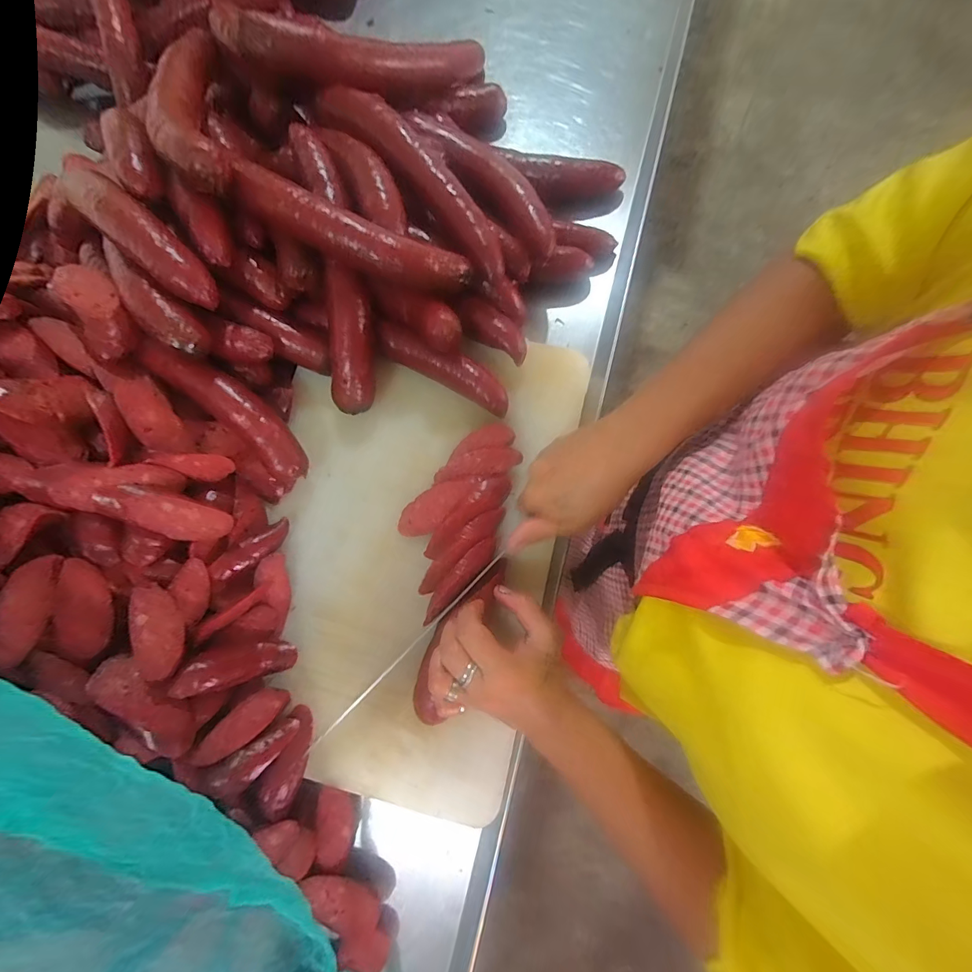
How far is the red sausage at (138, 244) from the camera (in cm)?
33.1
